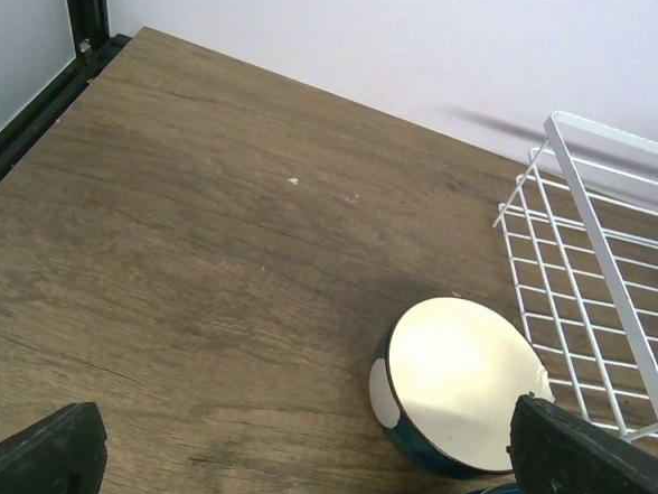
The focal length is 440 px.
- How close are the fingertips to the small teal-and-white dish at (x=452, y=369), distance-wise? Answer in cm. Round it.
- 25 centimetres
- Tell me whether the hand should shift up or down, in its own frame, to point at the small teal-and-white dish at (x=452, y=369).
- down
